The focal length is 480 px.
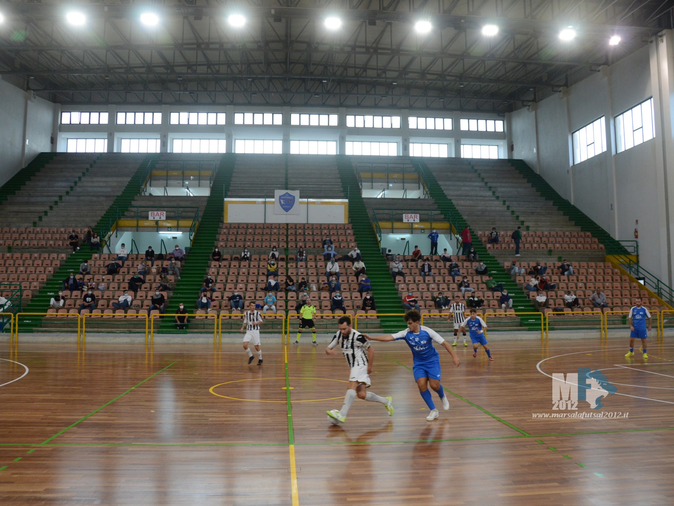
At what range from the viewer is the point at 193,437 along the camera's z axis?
6670 mm

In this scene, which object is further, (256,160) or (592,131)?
(256,160)

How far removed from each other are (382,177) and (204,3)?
16.5m

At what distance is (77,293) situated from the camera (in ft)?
71.0

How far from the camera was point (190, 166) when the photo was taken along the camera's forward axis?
36206 mm

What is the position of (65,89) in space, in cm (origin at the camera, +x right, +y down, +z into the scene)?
(-2063, -1245, 3651)

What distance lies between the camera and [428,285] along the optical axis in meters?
23.5

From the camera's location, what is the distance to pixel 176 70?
3701cm

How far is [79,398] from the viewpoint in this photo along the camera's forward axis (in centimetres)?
900

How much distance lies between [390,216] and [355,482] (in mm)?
25979

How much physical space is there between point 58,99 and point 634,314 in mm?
43290

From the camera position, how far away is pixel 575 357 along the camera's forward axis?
48.6ft

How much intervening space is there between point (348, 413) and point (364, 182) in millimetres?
28912

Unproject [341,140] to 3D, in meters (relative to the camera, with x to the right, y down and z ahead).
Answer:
(0.36, -9.50, 40.78)

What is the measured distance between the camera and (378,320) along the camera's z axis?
2108cm

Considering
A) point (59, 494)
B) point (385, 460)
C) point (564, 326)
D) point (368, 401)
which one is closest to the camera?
point (59, 494)

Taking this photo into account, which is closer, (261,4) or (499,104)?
(261,4)

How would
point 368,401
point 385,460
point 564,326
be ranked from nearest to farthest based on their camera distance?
point 385,460 < point 368,401 < point 564,326

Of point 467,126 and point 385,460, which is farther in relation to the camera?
point 467,126

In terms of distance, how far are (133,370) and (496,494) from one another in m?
10.2

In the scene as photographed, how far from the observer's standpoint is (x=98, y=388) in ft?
32.6

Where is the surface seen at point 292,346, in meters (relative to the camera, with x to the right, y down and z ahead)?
(-1.68, 3.54, 18.35)

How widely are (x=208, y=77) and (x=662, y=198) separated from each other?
1183 inches
